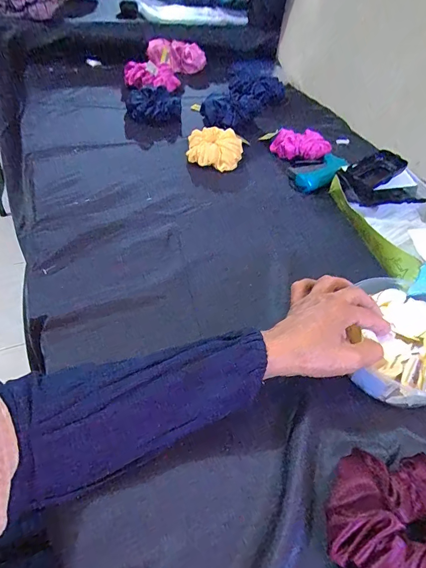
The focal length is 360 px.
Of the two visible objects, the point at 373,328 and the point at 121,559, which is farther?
the point at 373,328

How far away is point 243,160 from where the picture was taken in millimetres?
689

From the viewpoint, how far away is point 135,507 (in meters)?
0.292

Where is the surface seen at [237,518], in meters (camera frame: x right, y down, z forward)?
(0.020, 0.188, 0.288)

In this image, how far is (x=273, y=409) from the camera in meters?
0.344

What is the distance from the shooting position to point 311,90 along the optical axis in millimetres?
1044

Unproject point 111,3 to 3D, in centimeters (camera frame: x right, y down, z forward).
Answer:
(-28.5, -79.1, 101.5)

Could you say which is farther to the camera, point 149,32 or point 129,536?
point 149,32

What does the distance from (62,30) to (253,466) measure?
110.8 centimetres

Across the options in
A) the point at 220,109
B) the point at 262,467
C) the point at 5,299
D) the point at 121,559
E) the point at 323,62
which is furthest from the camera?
the point at 5,299

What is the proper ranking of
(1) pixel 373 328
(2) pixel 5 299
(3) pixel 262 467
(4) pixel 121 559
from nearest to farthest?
(4) pixel 121 559
(3) pixel 262 467
(1) pixel 373 328
(2) pixel 5 299

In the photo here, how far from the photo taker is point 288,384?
35.9 centimetres

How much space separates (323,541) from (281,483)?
49 millimetres

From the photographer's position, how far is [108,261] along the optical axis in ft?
1.581

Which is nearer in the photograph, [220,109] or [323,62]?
[220,109]

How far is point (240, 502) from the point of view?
0.971ft

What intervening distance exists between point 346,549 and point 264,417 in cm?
11.4

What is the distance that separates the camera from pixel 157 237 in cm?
52.3

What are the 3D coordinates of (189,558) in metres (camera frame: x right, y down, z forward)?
(-0.018, 0.206, 0.271)

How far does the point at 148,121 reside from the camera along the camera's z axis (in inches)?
31.56

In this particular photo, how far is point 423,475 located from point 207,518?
0.589 ft

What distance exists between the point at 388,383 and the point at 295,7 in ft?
3.663

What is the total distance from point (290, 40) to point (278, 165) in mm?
630
